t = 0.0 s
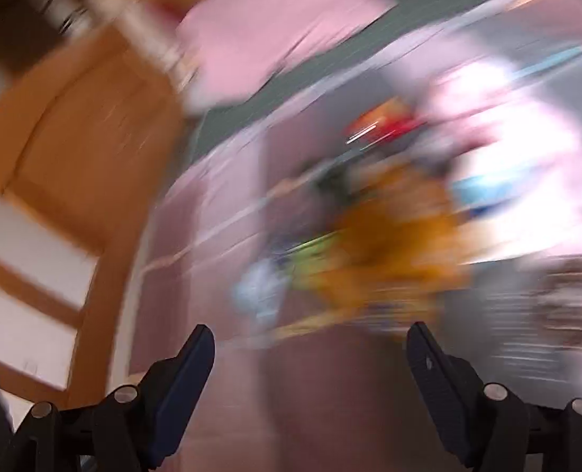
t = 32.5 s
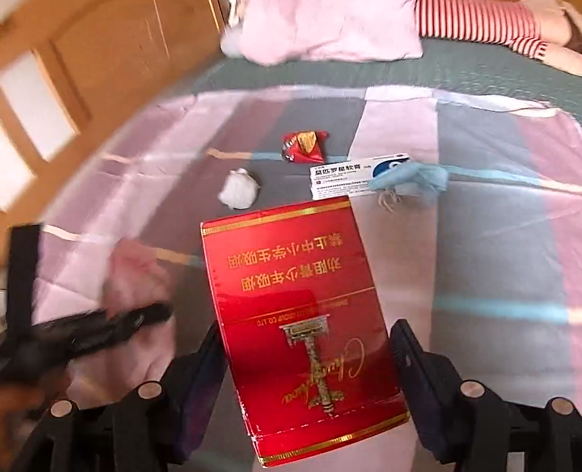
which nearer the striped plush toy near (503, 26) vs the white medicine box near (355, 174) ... white medicine box
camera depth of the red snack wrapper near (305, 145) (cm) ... 46
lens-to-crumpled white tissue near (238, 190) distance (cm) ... 44
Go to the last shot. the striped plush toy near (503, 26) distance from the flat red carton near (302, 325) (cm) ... 107
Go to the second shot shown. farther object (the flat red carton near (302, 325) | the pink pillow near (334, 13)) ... pink pillow
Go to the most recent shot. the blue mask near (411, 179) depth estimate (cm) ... 36
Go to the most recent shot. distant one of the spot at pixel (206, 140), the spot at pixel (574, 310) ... spot at pixel (206, 140)
